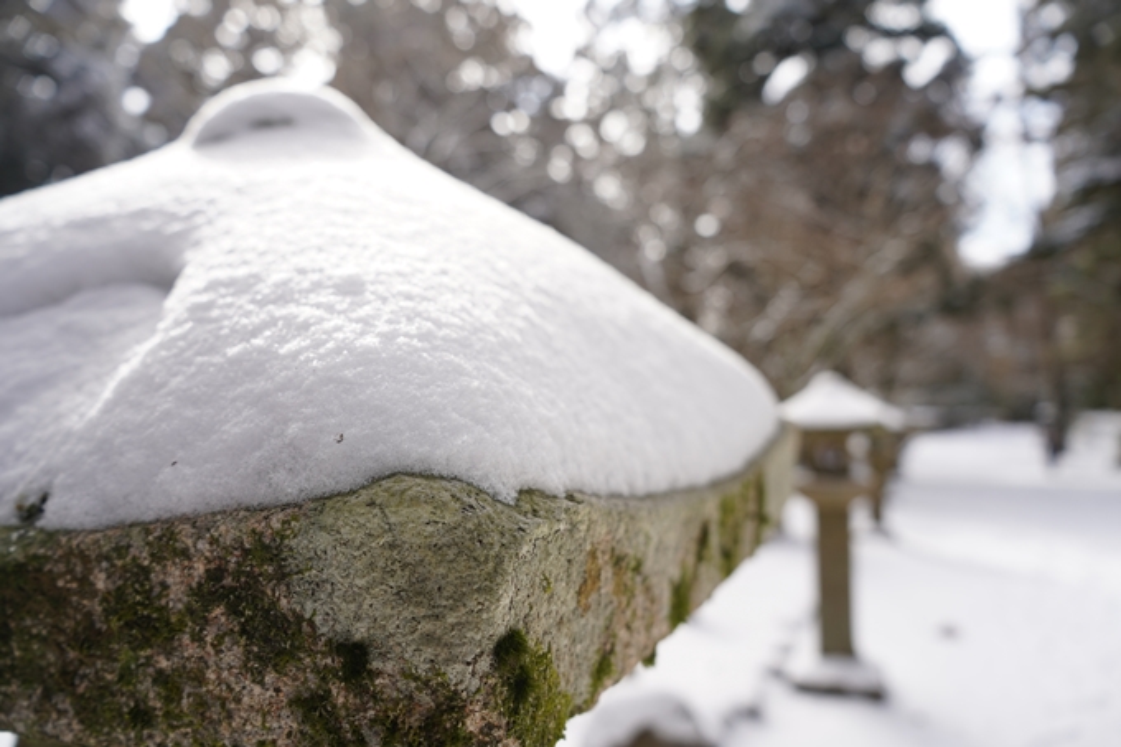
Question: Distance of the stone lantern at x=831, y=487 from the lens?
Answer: Approx. 3868 mm.

